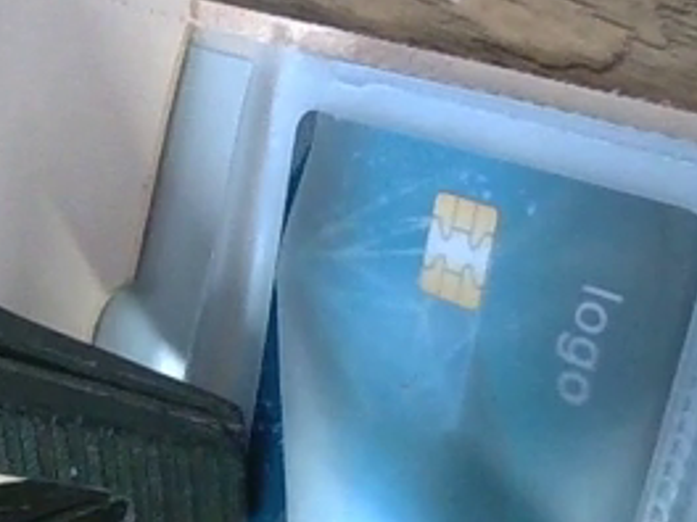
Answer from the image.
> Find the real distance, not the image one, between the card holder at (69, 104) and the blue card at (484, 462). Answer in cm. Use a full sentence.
A string stretched from the card holder at (69, 104) to the blue card at (484, 462) would measure 9.7 cm.
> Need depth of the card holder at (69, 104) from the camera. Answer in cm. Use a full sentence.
The camera is separated from the card holder at (69, 104) by 16.7 cm.
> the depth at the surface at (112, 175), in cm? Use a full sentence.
The surface at (112, 175) lies at roughly 15.8 cm from the camera.
